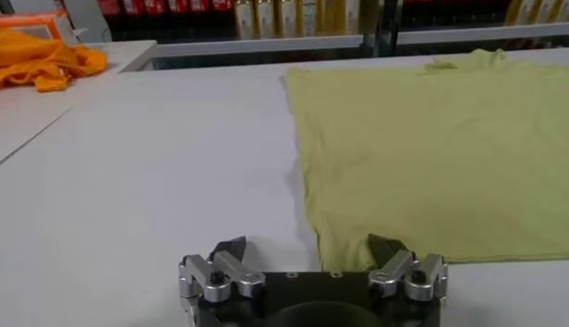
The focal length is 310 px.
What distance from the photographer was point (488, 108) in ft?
1.340

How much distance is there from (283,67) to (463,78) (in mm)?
310

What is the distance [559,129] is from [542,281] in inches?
9.91

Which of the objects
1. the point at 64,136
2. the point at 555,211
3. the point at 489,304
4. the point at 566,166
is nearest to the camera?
the point at 489,304

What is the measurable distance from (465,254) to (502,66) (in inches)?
18.51

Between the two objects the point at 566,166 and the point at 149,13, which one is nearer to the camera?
the point at 566,166

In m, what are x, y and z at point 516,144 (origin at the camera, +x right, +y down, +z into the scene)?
(0.261, -0.021, 0.335)

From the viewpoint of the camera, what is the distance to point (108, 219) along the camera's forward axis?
26.8 centimetres

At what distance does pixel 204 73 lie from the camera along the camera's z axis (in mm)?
567

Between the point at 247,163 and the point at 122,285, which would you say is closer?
the point at 122,285

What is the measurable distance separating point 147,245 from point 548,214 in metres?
0.329

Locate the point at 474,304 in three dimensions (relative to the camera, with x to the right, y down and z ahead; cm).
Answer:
(12.1, 9.0, 18.9)

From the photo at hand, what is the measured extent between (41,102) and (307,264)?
20.20 inches

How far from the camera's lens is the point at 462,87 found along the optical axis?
1.522ft

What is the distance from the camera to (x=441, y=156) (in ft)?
1.049

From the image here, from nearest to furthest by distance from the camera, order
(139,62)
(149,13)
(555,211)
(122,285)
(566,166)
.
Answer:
(122,285) → (555,211) → (566,166) → (139,62) → (149,13)

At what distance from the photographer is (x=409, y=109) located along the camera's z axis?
0.414m

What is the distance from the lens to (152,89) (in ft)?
1.696

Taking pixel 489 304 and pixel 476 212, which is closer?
pixel 489 304

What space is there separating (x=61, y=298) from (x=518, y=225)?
0.343m

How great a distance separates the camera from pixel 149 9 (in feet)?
3.216

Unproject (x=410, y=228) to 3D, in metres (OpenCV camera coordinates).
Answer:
(0.100, 0.052, 0.238)

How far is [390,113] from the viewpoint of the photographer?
1.334 ft
